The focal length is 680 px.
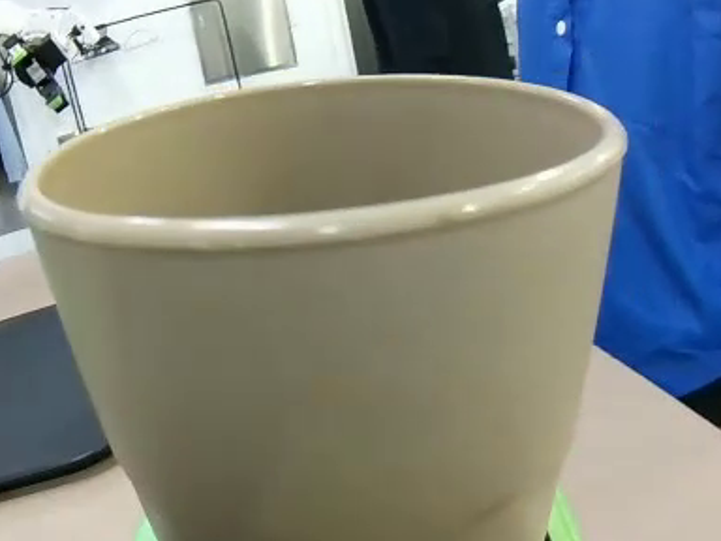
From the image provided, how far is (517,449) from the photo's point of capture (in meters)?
0.075

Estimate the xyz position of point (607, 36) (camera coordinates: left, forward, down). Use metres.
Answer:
(-0.210, 0.531, -0.200)

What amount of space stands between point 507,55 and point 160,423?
2.432m

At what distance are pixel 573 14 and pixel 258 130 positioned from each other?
550 mm

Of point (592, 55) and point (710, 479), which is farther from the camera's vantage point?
point (592, 55)

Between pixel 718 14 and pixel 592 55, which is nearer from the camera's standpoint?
pixel 718 14

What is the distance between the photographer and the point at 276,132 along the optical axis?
0.121 meters

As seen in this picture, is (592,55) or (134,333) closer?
(134,333)

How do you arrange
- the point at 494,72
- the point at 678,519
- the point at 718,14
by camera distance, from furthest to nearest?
the point at 494,72, the point at 718,14, the point at 678,519

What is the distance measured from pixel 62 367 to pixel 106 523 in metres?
0.241

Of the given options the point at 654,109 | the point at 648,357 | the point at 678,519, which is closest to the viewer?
the point at 678,519

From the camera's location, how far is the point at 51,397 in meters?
0.489

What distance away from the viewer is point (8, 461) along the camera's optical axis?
40.5cm

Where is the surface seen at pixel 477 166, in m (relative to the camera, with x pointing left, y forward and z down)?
(-0.019, 0.111, -0.017)

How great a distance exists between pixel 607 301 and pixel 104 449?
439 millimetres

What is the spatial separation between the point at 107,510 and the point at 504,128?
33.1 centimetres

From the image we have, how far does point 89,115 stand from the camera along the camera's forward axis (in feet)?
12.752

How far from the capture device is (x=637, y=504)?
0.280 meters

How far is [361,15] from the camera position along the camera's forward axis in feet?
13.880

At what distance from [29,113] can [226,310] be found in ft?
14.094

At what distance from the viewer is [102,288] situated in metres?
0.062

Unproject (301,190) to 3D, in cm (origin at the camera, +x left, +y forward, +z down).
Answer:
(1.1, 12.5, -1.5)

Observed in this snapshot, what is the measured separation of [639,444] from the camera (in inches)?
12.54
